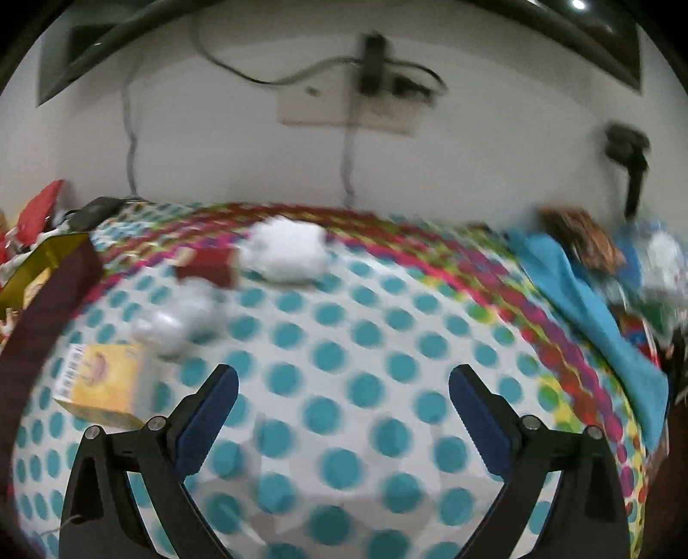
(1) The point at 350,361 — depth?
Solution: roughly 17.7 cm
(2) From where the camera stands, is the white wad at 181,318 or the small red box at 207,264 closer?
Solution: the white wad
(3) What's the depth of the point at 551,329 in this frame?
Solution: roughly 20.4 cm
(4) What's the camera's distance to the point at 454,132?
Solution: roughly 26.6 cm
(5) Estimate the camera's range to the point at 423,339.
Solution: roughly 19.3 cm
